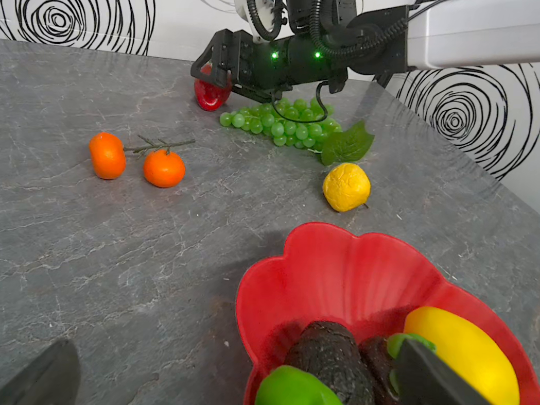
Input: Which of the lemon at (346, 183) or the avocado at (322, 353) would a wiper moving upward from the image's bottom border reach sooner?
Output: the avocado
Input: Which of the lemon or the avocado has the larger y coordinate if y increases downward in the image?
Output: the avocado
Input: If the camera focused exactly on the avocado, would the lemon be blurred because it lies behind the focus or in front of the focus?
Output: behind the focus
